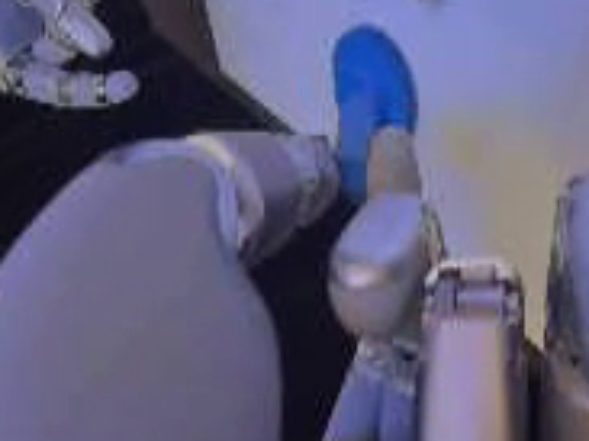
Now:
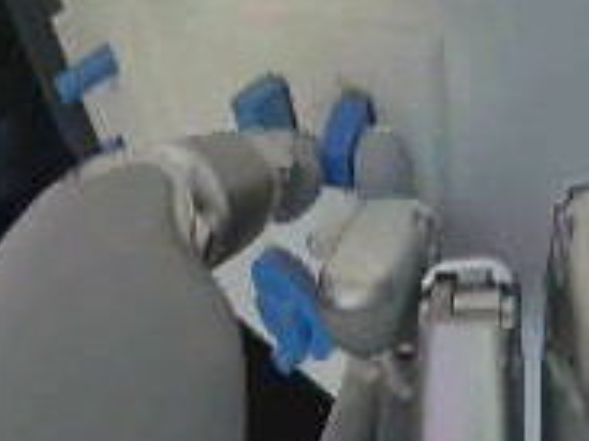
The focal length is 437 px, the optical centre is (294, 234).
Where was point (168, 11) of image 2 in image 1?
out of view
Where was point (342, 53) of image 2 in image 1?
out of view
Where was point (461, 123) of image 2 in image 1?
out of view
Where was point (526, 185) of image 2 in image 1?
out of view
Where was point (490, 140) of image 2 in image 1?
out of view
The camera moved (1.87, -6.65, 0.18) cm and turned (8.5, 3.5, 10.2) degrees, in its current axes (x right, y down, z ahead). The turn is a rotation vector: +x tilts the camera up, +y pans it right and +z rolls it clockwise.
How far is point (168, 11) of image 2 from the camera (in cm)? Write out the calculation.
Match in image 1: out of view, so can't triangulate
Estimated depth ≈ 18.8 cm
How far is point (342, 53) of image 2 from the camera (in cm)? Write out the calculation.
Match in image 1: out of view, so can't triangulate
Estimated depth ≈ 12.5 cm
